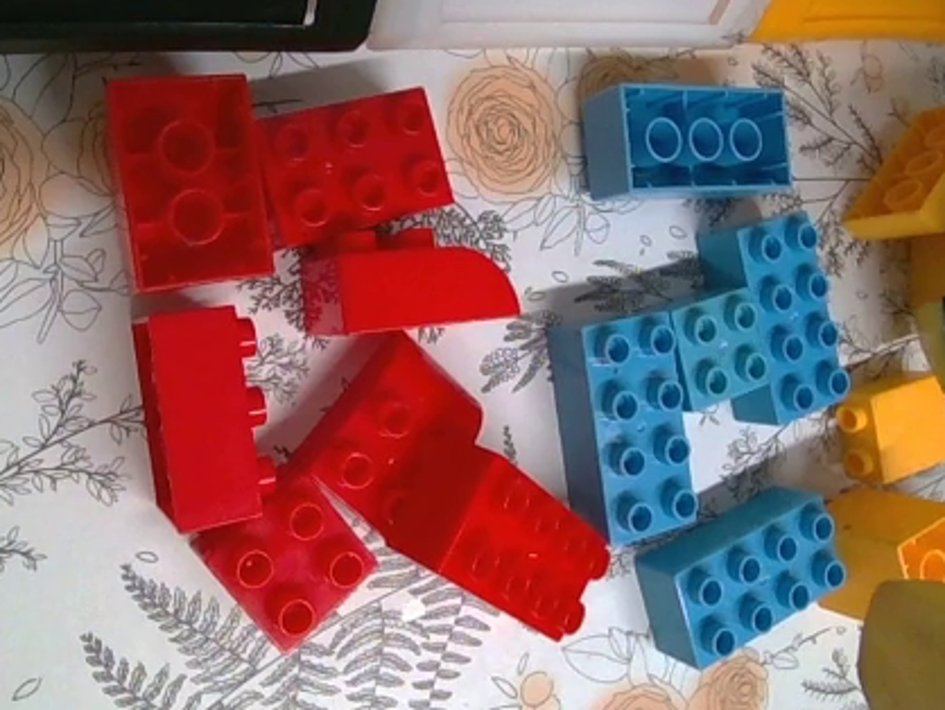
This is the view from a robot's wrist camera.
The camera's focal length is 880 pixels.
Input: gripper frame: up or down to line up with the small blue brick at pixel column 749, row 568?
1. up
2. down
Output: 2
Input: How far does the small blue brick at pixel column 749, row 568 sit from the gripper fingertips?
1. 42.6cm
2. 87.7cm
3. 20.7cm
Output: 3
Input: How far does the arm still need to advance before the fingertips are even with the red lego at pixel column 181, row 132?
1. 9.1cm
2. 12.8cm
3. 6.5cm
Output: 2
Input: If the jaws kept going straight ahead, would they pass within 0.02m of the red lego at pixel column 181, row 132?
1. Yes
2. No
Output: 2
